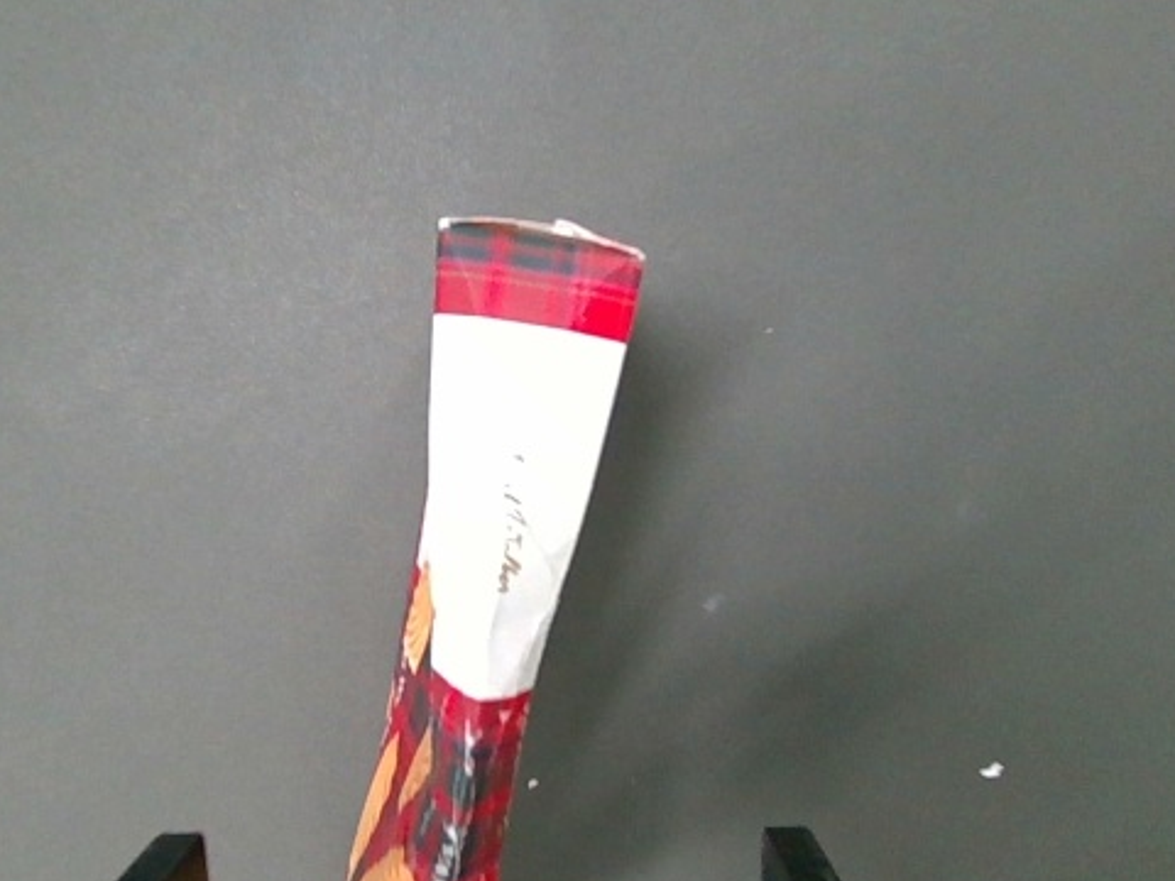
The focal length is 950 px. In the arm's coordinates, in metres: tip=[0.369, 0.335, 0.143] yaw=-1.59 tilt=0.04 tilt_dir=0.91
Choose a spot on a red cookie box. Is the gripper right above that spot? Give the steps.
Red cookie box: at (478, 671)
Spot straight below the gripper: (491, 772)
Error right in the image: about -0.001 m
Error up in the image: about 0.022 m
Image right, in the arm's axes = (cos(yaw), sin(yaw)) = (cos(-1.59), sin(-1.59)) = (-0.019, -1.000)
Image up, in the arm's axes = (-sin(yaw), cos(yaw)) = (1.000, -0.019)
Move = error right * image right + error up * image up = -0.001 * (-0.019, -1.000) + 0.022 * (1.000, -0.019) = (0.022, 0.001) m
Target = tip + move = (0.369, 0.335) + (0.022, 0.001) = (0.391, 0.336) m
Length of the move = sqrt(0.022^2 + 0.001^2) = 0.022 m
Lined up (within 0.02 m)? 0.022 >= 0.02, so no
